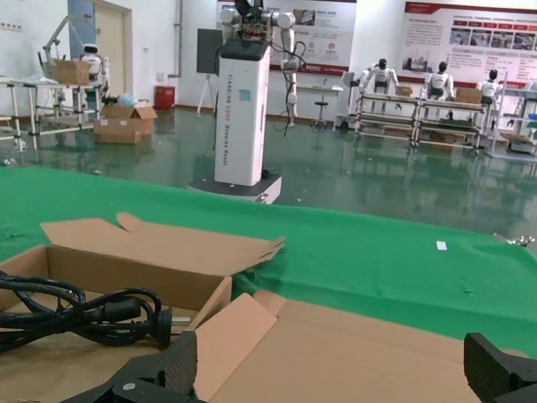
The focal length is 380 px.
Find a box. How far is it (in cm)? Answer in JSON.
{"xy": [69, 73], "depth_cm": 478.7}
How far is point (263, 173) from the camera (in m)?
2.995
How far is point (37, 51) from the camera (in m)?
4.970
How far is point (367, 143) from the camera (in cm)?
581.1
